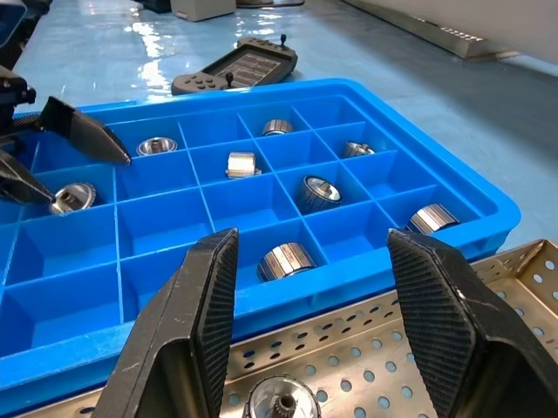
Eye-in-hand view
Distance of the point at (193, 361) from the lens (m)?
Relative to the camera, the point at (193, 361) sits at a depth of 0.062 metres.
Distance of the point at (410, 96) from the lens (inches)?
Relative to the camera, the point at (410, 96) sits at a depth of 18.6 inches.
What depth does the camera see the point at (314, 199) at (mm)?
In camera coordinates, the point at (314, 199) has a depth of 252 millimetres.
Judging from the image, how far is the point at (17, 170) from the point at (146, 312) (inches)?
The estimated distance from the point at (146, 312) to the point at (17, 170) is 7.4 inches.
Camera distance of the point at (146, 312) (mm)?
The point at (146, 312) lies at roughly 67 millimetres from the camera.
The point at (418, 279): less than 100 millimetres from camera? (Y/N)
Y
